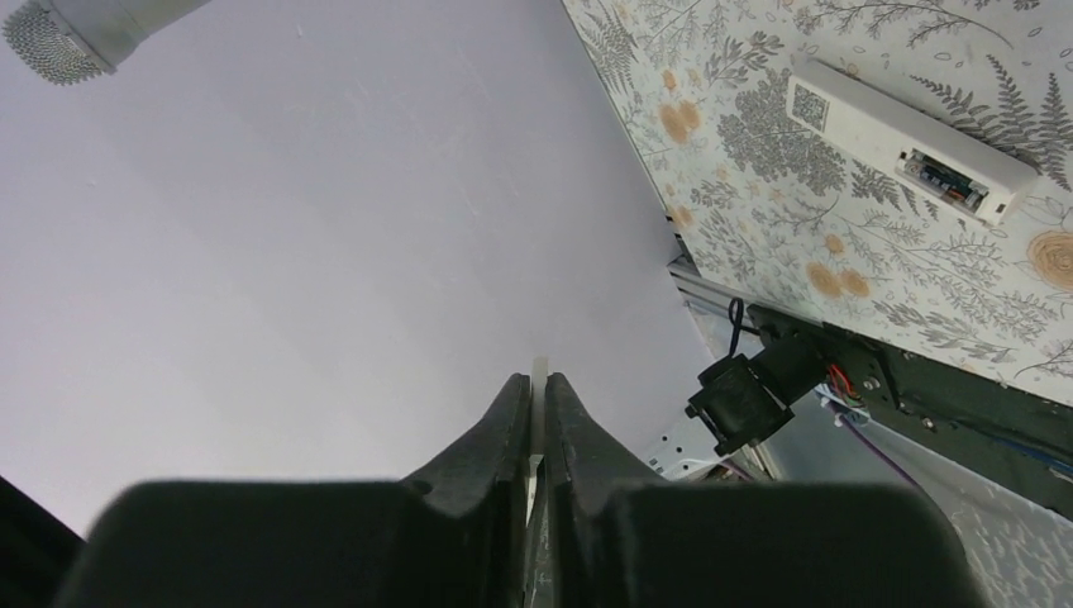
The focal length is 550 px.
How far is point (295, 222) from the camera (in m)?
0.710
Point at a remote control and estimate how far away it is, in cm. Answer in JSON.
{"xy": [905, 142], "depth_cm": 30.8}
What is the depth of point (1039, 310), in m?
0.322
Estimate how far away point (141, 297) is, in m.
0.687
